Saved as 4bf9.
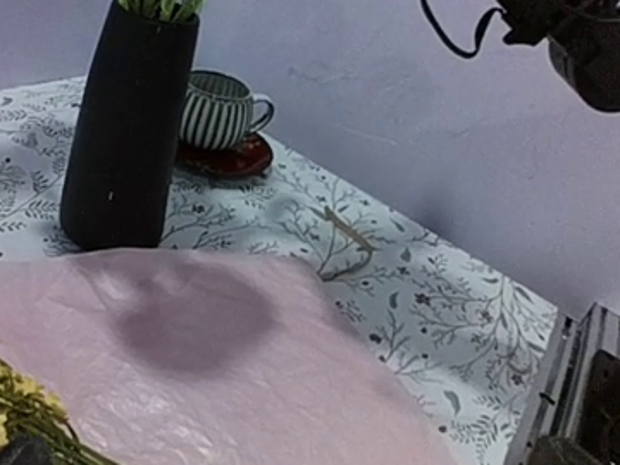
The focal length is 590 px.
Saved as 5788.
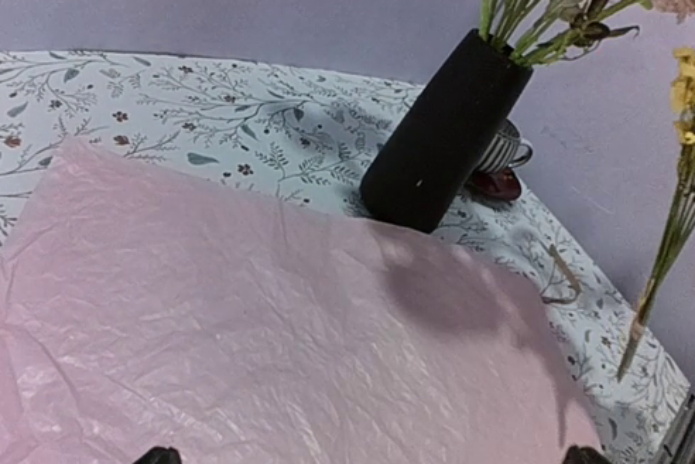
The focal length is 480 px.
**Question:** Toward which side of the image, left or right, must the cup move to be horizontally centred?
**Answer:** Left

